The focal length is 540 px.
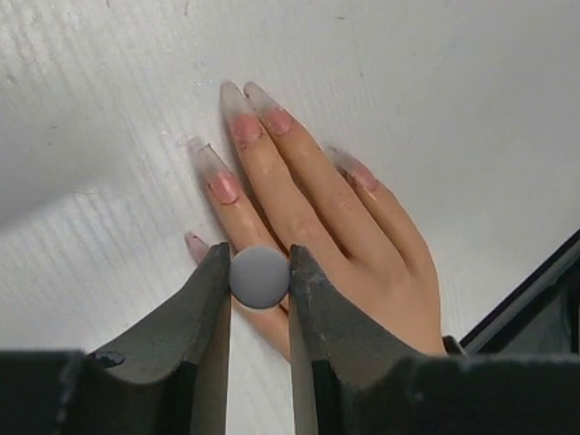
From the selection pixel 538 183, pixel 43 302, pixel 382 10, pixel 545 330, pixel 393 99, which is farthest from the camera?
pixel 545 330

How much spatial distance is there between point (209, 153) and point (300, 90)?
49mm

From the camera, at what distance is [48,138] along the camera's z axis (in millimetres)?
164

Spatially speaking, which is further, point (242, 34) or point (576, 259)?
point (576, 259)

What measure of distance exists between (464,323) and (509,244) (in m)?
0.059

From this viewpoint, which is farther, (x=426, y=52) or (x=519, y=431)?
(x=426, y=52)

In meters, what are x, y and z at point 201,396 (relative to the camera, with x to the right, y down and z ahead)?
(-0.011, 0.023, 0.069)

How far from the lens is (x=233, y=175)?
19.9 centimetres

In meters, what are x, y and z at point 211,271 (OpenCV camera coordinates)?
(-0.018, 0.012, 0.121)

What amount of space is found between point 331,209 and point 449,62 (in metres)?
0.107

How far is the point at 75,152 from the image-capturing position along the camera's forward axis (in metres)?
0.170

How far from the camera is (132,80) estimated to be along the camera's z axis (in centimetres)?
17.3

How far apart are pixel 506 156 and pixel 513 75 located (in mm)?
48

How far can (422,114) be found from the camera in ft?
0.866

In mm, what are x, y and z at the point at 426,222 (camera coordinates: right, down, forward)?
(73, 2, 292)

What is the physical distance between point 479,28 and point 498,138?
68 millimetres

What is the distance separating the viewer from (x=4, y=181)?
0.524 feet

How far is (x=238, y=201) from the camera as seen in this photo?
20.1cm

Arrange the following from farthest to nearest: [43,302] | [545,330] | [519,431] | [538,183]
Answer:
[545,330], [538,183], [43,302], [519,431]

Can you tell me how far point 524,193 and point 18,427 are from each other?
356mm

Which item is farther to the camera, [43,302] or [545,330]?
[545,330]

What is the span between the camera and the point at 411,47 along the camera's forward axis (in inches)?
9.67

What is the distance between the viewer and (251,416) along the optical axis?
0.844 ft
